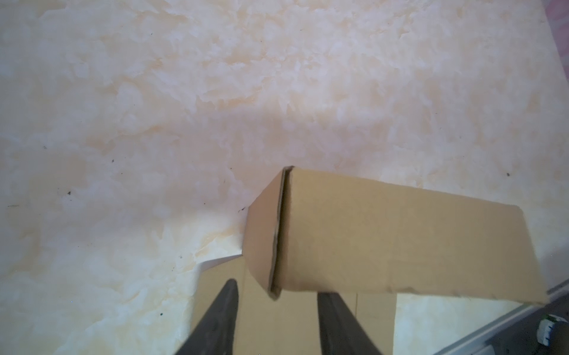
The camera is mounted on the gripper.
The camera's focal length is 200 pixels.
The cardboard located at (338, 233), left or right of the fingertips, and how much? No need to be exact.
Right 1 inch.
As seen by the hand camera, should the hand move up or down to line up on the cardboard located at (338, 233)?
Up.
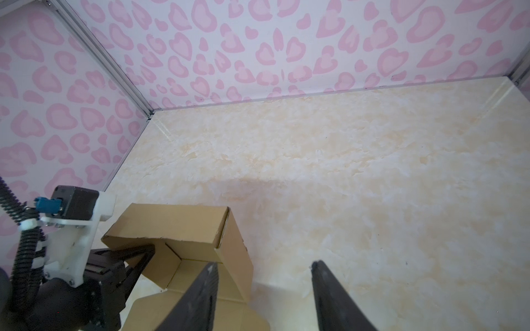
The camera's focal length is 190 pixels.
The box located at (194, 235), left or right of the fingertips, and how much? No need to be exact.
Left 3 inches.
